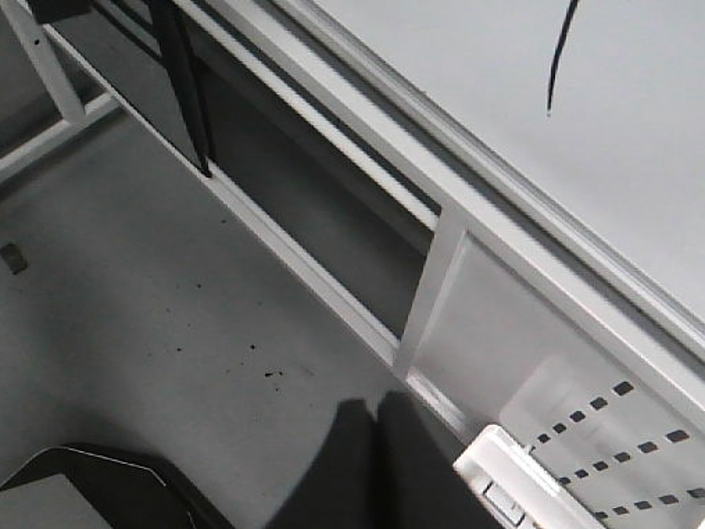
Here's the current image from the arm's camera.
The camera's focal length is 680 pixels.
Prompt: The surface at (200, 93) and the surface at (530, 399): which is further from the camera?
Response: the surface at (200, 93)

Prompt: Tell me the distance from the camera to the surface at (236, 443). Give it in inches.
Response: 41.7in

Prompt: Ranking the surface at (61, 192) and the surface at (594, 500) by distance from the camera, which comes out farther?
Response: the surface at (61, 192)

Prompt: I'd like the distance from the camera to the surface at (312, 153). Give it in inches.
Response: 20.8in

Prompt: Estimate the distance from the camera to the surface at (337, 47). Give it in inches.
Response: 14.6in

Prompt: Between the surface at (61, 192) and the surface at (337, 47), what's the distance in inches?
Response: 39.6in

